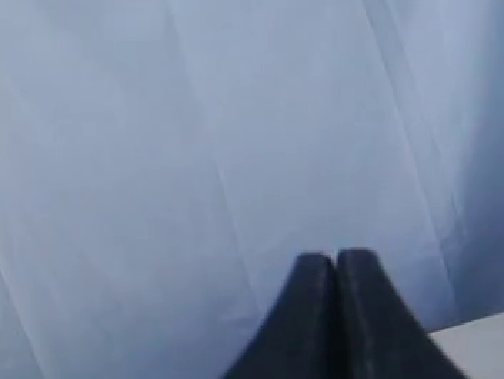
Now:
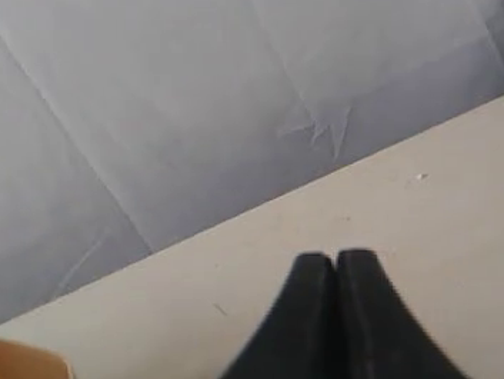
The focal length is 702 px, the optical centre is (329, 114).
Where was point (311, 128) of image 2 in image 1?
[256, 317]
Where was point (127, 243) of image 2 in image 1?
out of view
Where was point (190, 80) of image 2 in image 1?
[146, 254]
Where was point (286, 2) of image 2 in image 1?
[256, 195]
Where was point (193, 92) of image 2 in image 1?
[146, 265]
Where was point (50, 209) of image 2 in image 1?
out of view
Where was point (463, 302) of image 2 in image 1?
out of view
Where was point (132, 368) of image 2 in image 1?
out of view
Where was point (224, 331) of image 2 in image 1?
out of view
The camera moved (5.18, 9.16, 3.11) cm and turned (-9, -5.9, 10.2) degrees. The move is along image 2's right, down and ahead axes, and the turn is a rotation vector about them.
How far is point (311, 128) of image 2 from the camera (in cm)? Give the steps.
Same point in image 1: (256, 317)
Lens distortion: small
With the camera's turn undone = (256, 317) rotated by (9, 5.9, -10.2) degrees = (356, 205)
Parallax in y = 205 − 128 = 77 px
Pixels from centre = 205 − 114 = 91 px
Depth = (focal length × move down − pixels from centre × move ahead) / parallax = (702 × 9.16 − 91 × 3.11) / 77 = (6430.32 − 283.01) / 77 = 6147.31 / 77 = 79.8 cm
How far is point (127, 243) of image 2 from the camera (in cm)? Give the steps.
Same point in image 1: out of view, so can't triangulate
Depth ≈ 83.9 cm
